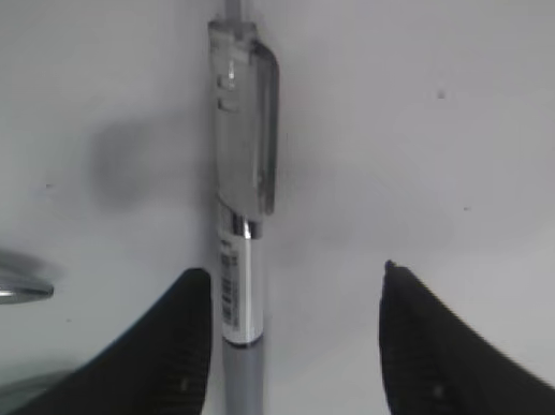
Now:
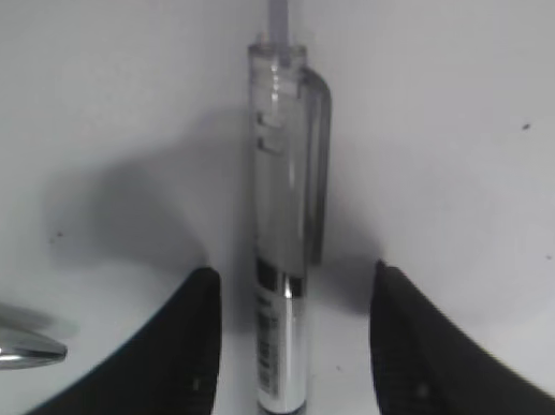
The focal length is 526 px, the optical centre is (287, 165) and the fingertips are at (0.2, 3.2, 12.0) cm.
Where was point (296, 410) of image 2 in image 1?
[256, 339]
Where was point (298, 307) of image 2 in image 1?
[256, 246]
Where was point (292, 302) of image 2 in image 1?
[251, 243]
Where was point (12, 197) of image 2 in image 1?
[9, 153]
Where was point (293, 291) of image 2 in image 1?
[251, 233]
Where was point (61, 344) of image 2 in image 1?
[49, 284]
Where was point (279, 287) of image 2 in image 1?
[239, 229]
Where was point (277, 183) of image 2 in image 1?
[233, 137]
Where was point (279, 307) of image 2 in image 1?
[239, 246]
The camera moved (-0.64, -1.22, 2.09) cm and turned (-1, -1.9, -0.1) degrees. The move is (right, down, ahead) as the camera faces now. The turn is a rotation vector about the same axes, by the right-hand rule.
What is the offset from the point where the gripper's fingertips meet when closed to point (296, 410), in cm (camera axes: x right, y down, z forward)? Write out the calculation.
In image 1: (256, 339)
Lens distortion: small
Corrected for the turn = (256, 339) rotated by (1, 1.9, 0.1) degrees = (273, 329)
Parallax in y = 329 - 410 = -81 px
Pixels from centre = 329 - 165 = 164 px
Depth = (focal length * move down - pixels from centre * move ahead) / parallax = (526 * (-1.22) - 164 * 2.09) / (-81) = (-641.72 - 342.76) / (-81) = -984.48 / (-81) = 12.2 cm
Right of the camera = (x - centre x) * depth / focal length = (296 - 287) * 12.2 / 526 = 0.2 cm
Down from the camera = (y - centre y) * depth / focal length = (410 - 165) * 12.2 / 526 = 5.7 cm
Offset = (right, down, depth) - fingertips = (0.2, 5.7, 12.2) - (0.2, 3.2, 12.0) = (0.0, 2.5, 0.2) cm
Between the fingers? no
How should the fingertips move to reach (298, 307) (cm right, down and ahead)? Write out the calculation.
In image 1: (256, 246)
Lens distortion: small
Corrected for the turn = (256, 246) rotated by (1, 1.9, 0.1) degrees = (273, 236)
Parallax in y = 236 - 307 = -71 px
Pixels from centre = 236 - 165 = 71 px
Depth = (focal length * move down - pixels from centre * move ahead) / parallax = (526 * (-1.22) - 71 * 2.09) / (-71) = (-641.72 - 148.39) / (-71) = -790.11 / (-71) = 11.1 cm
Right of the camera = (x - centre x) * depth / focal length = (298 - 287) * 11.1 / 526 = 0.2 cm
Down from the camera = (y - centre y) * depth / focal length = (307 - 165) * 11.1 / 526 = 3.0 cm
Offset = (right, down, depth) - fingertips = (0.2, 3.0, 11.1) - (0.2, 3.2, 12.0) = (0.0, -0.2, -0.9) cm
Between the fingers? yes
